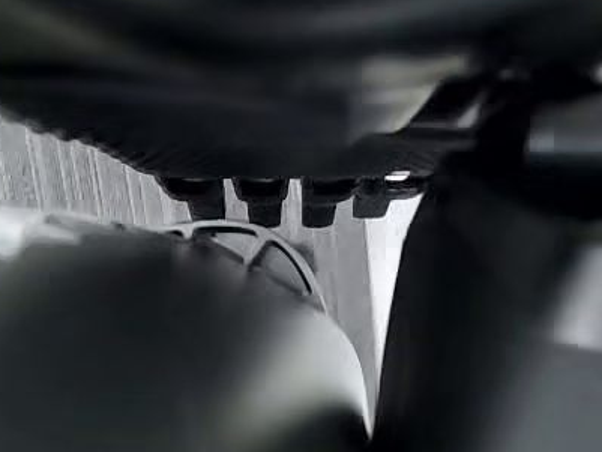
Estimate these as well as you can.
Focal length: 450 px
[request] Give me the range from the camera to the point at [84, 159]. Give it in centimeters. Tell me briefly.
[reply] The camera depth at the point at [84, 159] is 60.9 cm.
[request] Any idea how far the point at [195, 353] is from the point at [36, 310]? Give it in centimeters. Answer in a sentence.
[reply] From the point at [195, 353] to the point at [36, 310] it is 2.6 cm.
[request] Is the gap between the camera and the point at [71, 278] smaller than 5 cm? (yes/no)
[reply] No
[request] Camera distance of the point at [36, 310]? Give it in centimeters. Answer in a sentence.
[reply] The distance between the lens and the point at [36, 310] is 6.7 cm.
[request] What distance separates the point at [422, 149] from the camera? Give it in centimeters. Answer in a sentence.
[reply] The distance from the camera to the point at [422, 149] comes out to 6.6 cm.
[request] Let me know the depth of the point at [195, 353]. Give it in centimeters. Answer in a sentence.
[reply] In camera coordinates, the point at [195, 353] has a depth of 7.4 cm.
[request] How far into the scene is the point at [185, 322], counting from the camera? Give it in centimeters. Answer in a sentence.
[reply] By my estimate, the point at [185, 322] is 7.9 cm from the camera.
